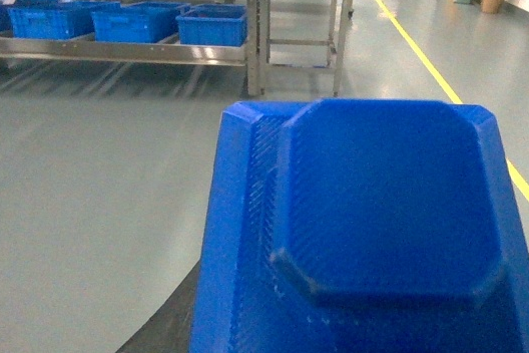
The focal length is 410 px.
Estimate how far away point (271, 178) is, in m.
0.068
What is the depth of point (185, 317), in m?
0.070
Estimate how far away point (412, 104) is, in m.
0.069
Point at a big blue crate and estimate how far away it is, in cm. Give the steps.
Pixel: (229, 31)
Opposite edges: (178, 25), (246, 25)
Size in the image = 246 - 178 = 68 px
Real size ≈ 36.2 cm
Depth = focal length * real size / size in the image = 410 * 36.2 / 68 = 218.3 cm
